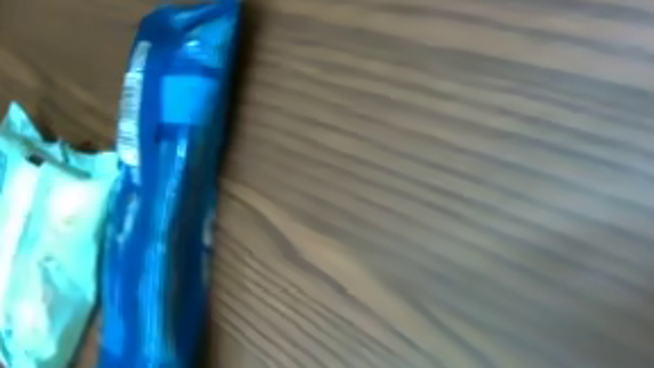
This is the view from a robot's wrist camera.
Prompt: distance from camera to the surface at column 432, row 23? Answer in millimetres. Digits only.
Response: 257

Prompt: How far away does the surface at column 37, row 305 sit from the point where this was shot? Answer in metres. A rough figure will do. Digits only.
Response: 0.31

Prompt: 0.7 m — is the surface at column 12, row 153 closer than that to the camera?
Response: Yes.

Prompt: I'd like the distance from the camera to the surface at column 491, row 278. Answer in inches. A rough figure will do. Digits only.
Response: 10

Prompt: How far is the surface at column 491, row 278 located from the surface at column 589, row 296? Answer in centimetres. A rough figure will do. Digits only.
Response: 3

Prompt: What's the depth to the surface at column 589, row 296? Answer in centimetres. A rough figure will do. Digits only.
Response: 23

